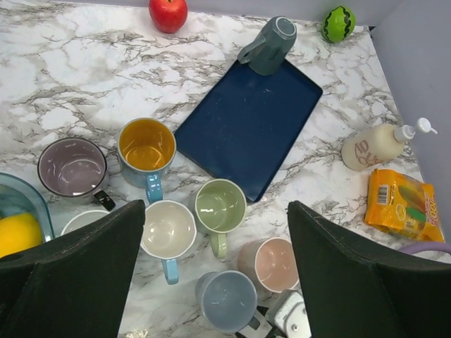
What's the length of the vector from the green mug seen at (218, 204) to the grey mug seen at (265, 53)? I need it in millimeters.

339 mm.

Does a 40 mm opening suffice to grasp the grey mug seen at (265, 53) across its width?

No.

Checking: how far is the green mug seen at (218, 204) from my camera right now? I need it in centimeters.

53.1 cm.

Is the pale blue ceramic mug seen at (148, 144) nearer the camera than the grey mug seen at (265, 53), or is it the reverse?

The pale blue ceramic mug.

